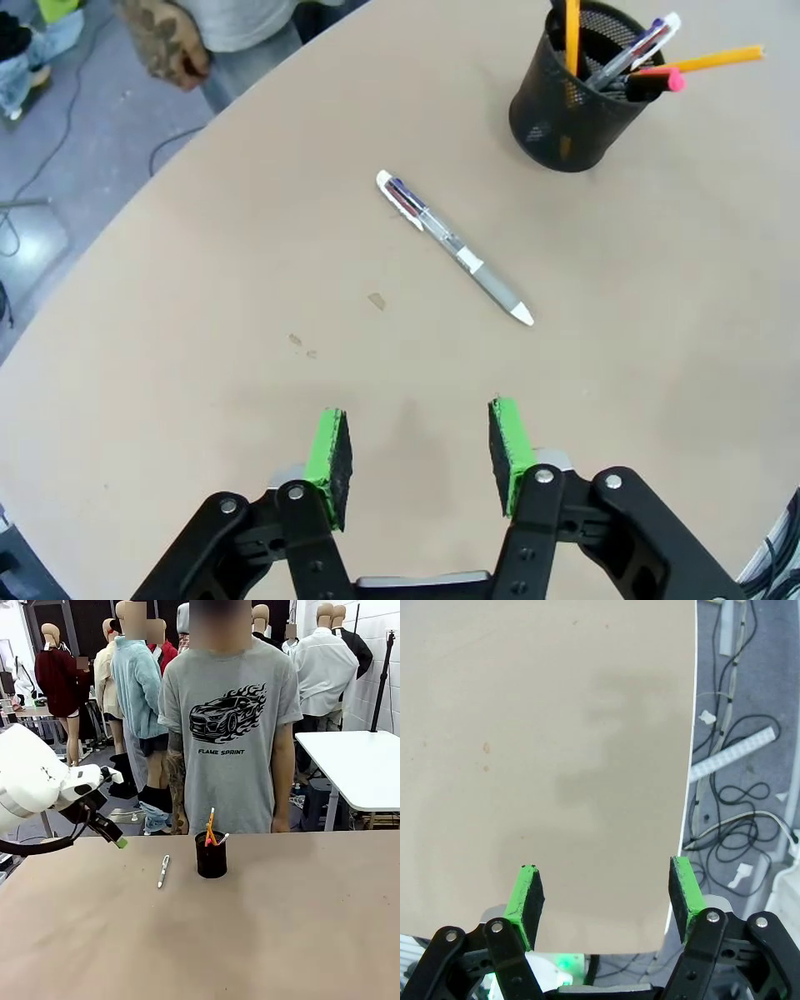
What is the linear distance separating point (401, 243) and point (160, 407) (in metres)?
0.201

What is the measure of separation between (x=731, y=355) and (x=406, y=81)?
0.336 m

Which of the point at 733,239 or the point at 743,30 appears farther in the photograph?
the point at 743,30

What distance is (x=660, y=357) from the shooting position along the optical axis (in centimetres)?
29.2

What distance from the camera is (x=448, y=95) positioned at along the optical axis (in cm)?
31.5

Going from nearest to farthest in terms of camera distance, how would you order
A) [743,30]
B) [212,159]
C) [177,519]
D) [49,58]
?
[177,519], [212,159], [743,30], [49,58]

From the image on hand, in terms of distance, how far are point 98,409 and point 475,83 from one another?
37.6cm

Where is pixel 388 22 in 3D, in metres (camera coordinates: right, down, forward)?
(-0.009, -0.234, 0.323)

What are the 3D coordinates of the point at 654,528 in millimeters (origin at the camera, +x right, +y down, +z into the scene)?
(55, 48, 78)

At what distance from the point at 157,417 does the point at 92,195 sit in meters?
1.319

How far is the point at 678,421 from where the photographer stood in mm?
286

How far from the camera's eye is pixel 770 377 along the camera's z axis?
0.292 meters

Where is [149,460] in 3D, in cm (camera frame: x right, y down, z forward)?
(-17.7, 11.0, 27.4)

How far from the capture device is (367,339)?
0.950ft

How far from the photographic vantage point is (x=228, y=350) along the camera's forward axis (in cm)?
28.6

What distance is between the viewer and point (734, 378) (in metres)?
0.291

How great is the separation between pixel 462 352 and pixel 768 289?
0.932 ft

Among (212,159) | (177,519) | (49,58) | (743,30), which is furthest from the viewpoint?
(49,58)

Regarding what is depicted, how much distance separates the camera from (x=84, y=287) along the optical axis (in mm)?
288

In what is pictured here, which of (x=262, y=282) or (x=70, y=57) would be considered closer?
(x=262, y=282)

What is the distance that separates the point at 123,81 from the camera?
1.260 meters

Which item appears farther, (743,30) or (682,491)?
(743,30)

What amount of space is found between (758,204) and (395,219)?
33.0 cm
